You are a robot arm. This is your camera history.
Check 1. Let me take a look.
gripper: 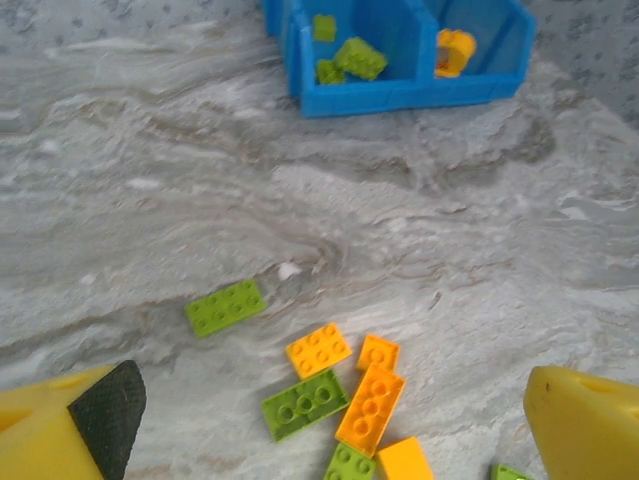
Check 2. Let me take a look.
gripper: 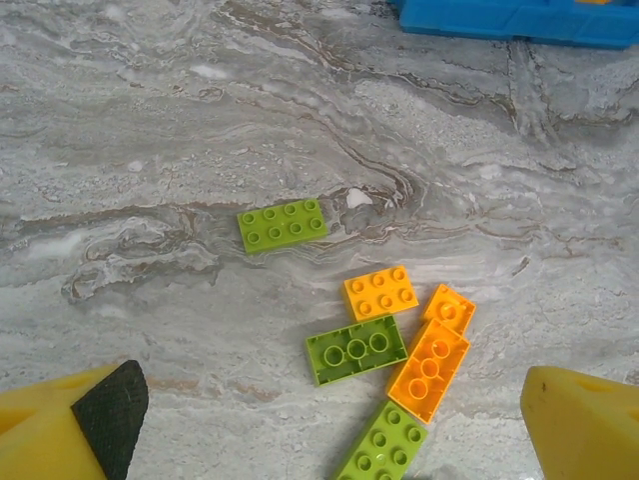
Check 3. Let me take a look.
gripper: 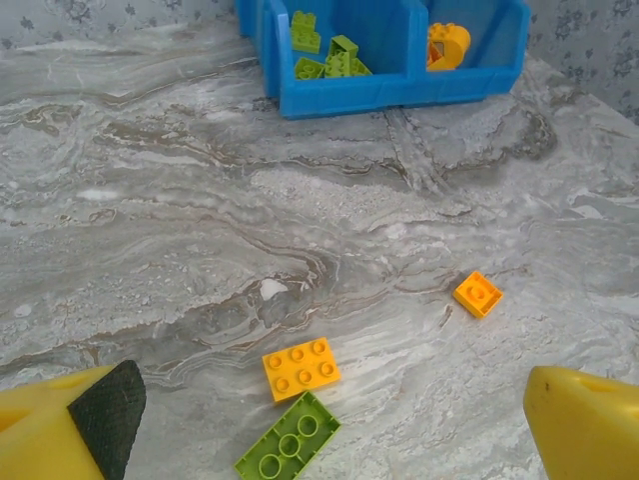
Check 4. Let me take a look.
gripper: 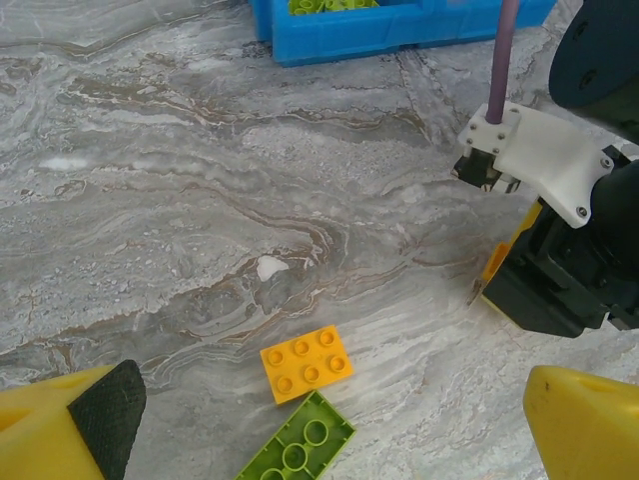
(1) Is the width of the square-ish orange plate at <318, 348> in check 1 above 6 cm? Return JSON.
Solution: {"value": false}
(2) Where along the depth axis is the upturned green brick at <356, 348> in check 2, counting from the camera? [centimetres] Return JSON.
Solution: {"value_cm": 26.5}
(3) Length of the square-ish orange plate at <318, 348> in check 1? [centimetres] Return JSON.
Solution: {"value_cm": 4.9}
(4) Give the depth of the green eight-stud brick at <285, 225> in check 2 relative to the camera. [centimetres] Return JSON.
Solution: {"value_cm": 29.8}
